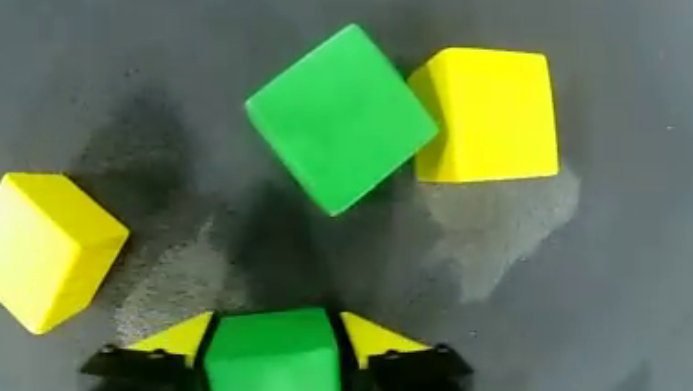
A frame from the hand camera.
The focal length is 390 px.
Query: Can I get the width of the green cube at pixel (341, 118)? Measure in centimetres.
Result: about 2.9 cm
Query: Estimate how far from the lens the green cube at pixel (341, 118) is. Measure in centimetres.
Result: about 7.3 cm
